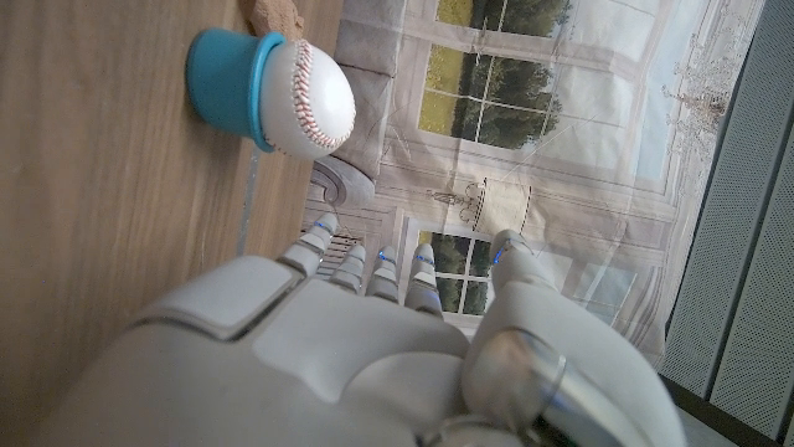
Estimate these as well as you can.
(1) which direction does the blue cup have to move sideways to be centered in the pic?
Solution: right
(2) Is the baseball too broad to fit between fingers with a 4 cm opening?
Solution: Yep.
(3) From the baseball @ (307, 106), in which camera directions and by how much does the blue cup @ (227, 55) lie? Left/right, up/down, forward/back please. Give it in cm.
Solution: left 4.7 / up 2.7 / back 0.4
